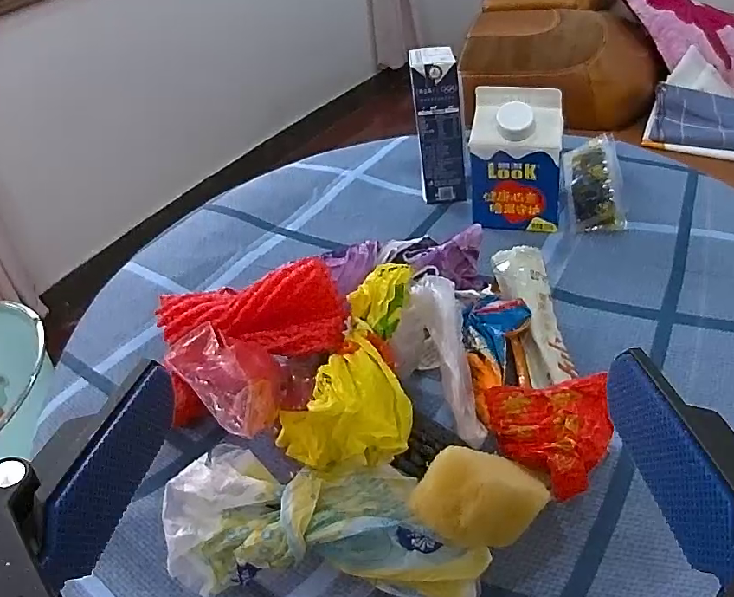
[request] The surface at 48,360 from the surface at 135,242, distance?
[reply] 1307 mm
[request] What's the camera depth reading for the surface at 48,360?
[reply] 394 mm
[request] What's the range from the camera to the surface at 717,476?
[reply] 66 mm
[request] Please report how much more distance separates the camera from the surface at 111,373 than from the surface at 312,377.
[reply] 106 mm
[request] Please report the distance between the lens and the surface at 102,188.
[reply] 1435 mm
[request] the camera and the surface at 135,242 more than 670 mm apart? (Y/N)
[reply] Y
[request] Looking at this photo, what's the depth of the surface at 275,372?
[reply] 208 mm
